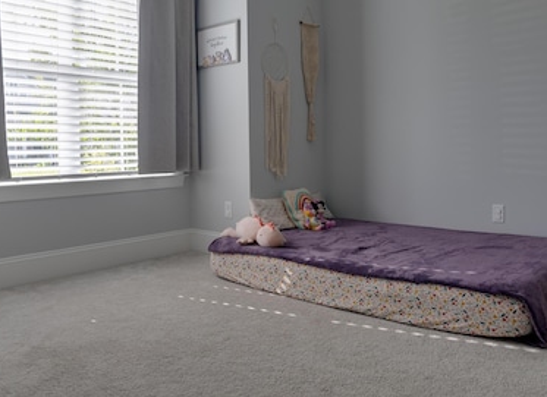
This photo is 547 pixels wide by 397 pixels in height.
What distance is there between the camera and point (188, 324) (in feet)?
8.36

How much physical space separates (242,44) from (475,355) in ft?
8.48

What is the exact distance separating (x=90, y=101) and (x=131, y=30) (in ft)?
2.18

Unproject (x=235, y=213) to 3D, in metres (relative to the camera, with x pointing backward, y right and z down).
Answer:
(-3.96, -0.30, 0.11)

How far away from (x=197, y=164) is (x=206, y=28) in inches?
42.7

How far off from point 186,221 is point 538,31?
2.88m

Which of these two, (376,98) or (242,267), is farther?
(376,98)

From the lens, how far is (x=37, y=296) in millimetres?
2962

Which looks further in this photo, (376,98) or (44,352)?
(376,98)

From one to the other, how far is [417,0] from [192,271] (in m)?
2.57

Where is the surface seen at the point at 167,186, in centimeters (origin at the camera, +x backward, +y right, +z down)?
(-410, -86, -10)

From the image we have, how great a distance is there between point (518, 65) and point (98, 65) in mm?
2848

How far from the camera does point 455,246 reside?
10.4 ft

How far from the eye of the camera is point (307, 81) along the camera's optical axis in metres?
4.21

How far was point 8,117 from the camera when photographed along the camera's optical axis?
3.07m

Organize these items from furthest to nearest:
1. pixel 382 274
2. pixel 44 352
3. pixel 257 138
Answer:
pixel 257 138, pixel 382 274, pixel 44 352

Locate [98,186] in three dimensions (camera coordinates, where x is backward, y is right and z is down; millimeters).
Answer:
(-3618, -1257, -85)

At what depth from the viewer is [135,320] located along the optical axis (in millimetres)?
2597

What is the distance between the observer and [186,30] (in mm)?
3965

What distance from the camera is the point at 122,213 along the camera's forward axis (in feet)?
12.5

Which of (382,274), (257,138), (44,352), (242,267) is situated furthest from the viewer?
(257,138)

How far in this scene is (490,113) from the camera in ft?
11.8

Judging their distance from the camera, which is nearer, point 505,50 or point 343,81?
point 505,50
